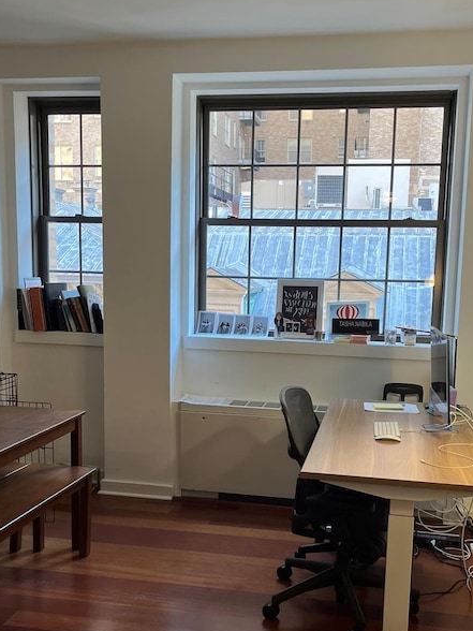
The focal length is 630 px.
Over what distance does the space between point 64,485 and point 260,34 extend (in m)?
2.74

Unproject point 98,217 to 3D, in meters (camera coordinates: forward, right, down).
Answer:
(4.46, -0.95, -0.67)

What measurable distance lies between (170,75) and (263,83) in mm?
576

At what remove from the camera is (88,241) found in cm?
450

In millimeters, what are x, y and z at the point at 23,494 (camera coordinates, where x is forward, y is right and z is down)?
(2859, -970, 813)

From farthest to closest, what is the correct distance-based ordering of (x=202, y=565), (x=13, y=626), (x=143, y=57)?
(x=143, y=57)
(x=202, y=565)
(x=13, y=626)

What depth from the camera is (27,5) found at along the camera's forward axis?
3.49 m

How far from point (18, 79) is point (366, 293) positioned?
262 centimetres

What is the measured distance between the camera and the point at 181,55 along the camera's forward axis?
3953 millimetres

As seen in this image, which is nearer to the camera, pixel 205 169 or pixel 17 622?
pixel 17 622

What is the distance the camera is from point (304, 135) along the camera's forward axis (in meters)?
4.20

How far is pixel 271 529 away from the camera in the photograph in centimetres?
363

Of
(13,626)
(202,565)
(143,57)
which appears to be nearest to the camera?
(13,626)

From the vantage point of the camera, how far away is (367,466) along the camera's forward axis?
238cm

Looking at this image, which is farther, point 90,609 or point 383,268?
point 383,268

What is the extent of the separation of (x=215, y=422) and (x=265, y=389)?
41cm

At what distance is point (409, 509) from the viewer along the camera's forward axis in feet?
7.58

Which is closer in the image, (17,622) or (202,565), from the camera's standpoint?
(17,622)

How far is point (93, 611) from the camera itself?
107 inches

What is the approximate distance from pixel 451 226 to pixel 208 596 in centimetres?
256

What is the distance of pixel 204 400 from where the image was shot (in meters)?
4.14

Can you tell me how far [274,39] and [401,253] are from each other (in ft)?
4.92

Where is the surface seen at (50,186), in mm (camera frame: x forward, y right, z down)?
(4552, -1299, -900)
